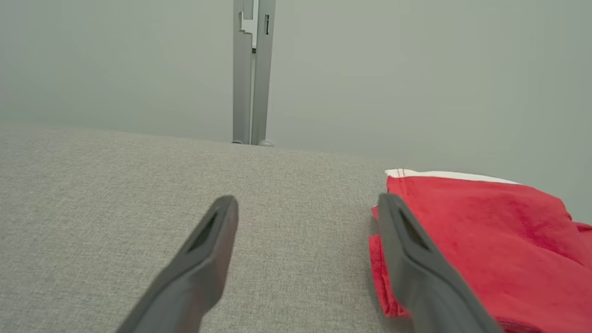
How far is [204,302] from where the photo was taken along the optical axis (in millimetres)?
81

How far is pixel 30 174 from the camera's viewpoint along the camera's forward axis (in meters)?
0.338

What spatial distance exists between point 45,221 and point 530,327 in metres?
0.355

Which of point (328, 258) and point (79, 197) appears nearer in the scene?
point (328, 258)

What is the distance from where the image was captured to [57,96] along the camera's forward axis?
75.1 cm

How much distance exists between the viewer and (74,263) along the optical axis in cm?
24.7

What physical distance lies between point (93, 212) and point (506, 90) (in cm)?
77.1

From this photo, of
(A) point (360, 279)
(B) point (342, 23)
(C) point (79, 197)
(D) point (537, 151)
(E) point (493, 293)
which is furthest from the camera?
(D) point (537, 151)

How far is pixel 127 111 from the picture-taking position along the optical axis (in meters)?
0.764

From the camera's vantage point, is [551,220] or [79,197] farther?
[79,197]

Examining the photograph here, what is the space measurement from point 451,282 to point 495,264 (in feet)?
0.651

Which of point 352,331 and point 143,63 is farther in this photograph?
point 143,63

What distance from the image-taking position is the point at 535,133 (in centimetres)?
76.5

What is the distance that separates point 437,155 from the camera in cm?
79.9

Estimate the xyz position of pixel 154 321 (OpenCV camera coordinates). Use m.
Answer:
(-0.027, 0.030, 0.066)

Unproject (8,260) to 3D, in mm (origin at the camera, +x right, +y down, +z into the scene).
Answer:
(-206, 67, 241)

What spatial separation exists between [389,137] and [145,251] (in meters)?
0.624

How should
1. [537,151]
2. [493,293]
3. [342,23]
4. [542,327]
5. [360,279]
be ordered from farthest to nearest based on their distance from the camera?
1. [537,151]
2. [342,23]
3. [360,279]
4. [493,293]
5. [542,327]

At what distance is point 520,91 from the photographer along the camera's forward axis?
724mm

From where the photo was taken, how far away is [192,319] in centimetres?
7.4

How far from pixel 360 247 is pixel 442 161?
0.577 m

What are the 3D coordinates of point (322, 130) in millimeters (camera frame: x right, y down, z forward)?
(59, -80, 780)

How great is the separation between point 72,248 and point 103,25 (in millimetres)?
581
